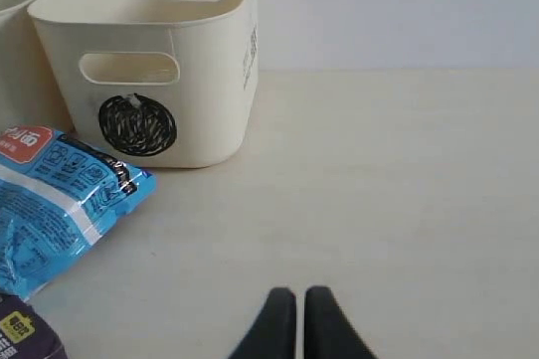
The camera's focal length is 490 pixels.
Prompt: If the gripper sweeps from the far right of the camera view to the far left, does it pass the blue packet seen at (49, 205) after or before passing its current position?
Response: After

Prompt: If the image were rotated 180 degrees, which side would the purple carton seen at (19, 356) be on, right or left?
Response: Right

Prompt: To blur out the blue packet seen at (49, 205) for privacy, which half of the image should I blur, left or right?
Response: Left

